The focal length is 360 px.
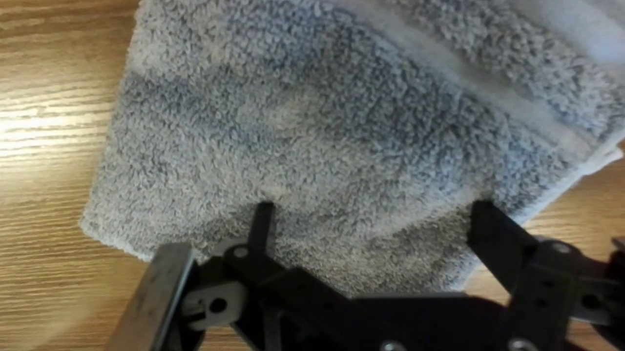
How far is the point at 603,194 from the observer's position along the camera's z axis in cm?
16.1

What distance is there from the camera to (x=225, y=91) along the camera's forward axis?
0.457 feet

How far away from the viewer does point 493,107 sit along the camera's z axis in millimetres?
136

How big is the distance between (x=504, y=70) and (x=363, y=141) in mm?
57

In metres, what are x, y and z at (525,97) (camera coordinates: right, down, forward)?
(0.080, -0.029, 0.134)

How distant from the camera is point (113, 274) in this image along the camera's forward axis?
203mm

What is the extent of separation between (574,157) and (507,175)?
0.025 meters

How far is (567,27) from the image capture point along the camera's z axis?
0.123 m

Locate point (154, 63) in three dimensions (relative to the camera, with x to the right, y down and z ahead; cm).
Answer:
(-6.1, -4.3, 13.7)

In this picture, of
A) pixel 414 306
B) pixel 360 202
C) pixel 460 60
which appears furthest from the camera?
pixel 360 202

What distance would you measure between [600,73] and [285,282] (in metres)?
0.131

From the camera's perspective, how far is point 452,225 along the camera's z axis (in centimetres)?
15.7

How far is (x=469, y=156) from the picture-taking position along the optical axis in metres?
0.142

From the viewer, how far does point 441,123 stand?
139mm

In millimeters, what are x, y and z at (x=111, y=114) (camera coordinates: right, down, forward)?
(-84, -26, 150)

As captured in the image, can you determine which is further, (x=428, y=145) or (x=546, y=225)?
(x=546, y=225)

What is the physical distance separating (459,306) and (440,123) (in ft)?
0.243

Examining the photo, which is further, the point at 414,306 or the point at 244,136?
the point at 244,136

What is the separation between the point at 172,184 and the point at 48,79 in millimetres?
65

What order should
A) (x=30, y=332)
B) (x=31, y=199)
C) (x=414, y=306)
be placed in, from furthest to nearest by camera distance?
(x=30, y=332)
(x=31, y=199)
(x=414, y=306)

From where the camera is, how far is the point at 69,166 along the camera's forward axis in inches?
6.61

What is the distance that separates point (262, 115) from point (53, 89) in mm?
89
